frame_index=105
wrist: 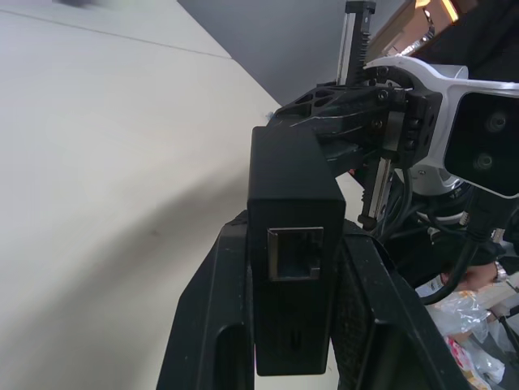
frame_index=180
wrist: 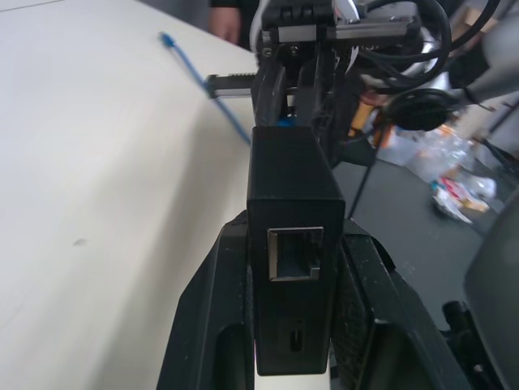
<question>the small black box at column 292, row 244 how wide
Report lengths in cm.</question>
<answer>roughly 1.9 centimeters</answer>
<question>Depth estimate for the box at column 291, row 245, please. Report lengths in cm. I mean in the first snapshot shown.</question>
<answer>Roughly 7.0 centimeters from the viewpoint.</answer>
